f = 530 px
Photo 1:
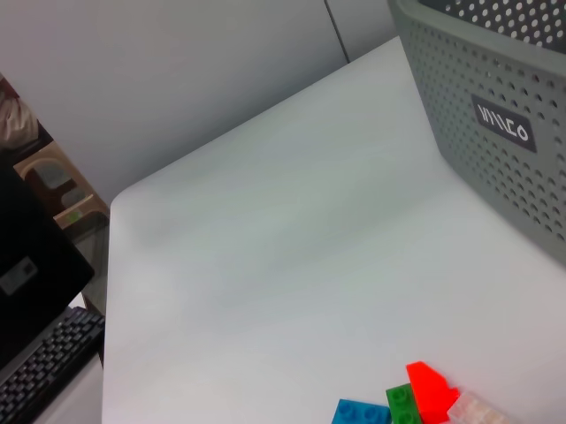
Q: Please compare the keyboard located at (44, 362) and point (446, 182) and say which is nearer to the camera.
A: Point (446, 182)
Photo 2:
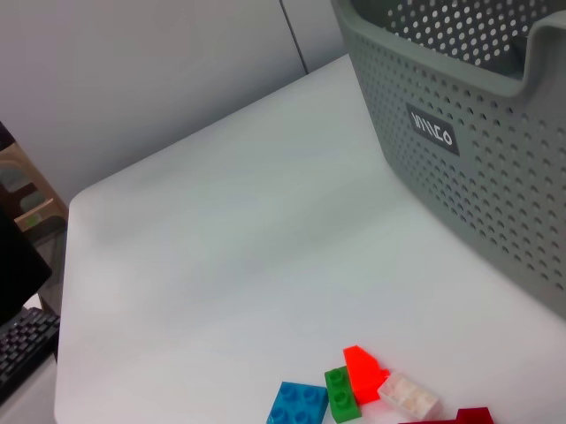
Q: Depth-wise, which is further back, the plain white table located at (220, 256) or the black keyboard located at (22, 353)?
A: The black keyboard
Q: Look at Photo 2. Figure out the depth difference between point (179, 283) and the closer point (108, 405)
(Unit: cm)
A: Roughly 8.2 cm
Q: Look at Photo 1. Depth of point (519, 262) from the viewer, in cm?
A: Roughly 34.9 cm
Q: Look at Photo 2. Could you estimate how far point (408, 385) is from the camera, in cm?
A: Roughly 30.7 cm
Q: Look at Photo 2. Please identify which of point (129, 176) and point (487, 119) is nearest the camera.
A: Point (487, 119)
